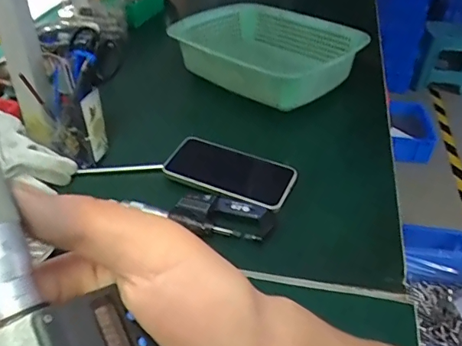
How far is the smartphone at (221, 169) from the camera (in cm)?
57.2
